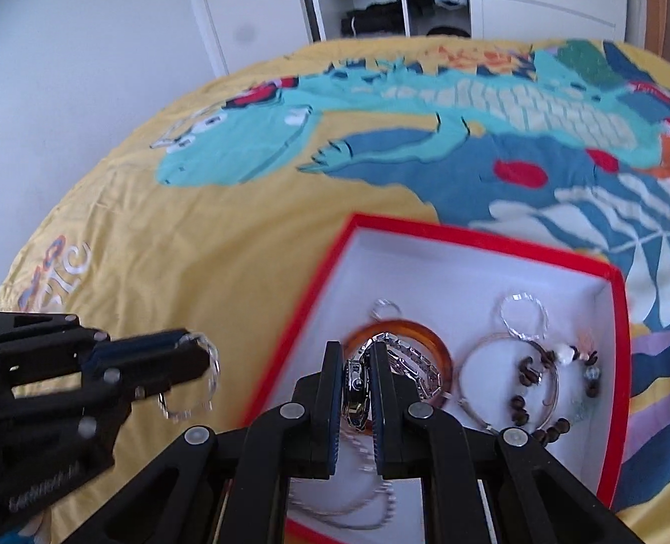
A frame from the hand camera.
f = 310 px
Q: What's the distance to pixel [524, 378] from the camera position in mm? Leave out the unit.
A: 153
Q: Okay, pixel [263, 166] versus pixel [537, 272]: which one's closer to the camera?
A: pixel [537, 272]
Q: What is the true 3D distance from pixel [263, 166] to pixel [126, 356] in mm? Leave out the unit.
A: 319
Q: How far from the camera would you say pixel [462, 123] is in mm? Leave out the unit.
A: 346
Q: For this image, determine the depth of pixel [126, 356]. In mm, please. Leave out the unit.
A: 101
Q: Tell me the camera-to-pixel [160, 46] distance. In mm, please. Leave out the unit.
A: 1390
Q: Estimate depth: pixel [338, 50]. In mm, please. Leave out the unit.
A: 751
